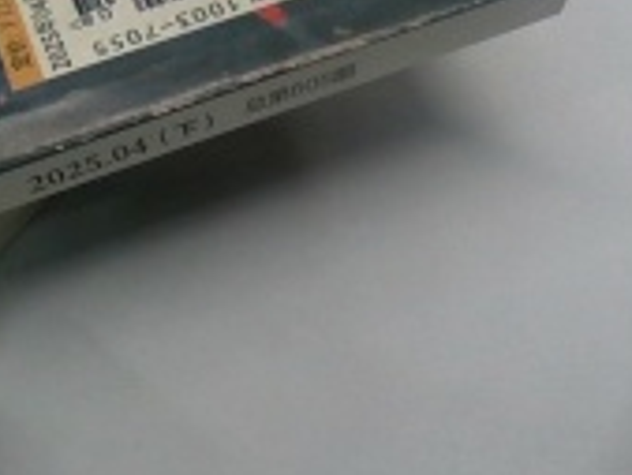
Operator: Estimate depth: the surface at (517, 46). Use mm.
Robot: 130 mm
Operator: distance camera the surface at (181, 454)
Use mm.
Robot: 95 mm
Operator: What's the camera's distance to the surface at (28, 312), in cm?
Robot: 10.3 cm
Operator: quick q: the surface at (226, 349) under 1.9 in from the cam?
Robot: no
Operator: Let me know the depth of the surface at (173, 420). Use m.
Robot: 0.097 m
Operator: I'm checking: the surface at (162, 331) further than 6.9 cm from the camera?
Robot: yes
